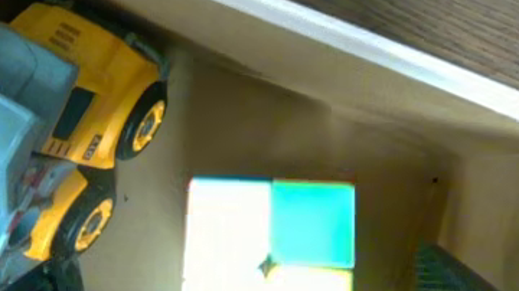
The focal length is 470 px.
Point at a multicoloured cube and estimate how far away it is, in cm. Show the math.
Location: (270, 234)
Endpoints: (183, 264), (351, 274)
Size in pixels = √((351 − 183)² + (274 − 264)²) = 168 px
Real size ≈ 5.0 cm
Distance from the camera = focal length × real size ÷ size in pixels = 470 × 5.0 ÷ 168 = 14.0 cm
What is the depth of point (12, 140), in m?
0.124
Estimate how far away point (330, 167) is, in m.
0.192
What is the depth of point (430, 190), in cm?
18.8
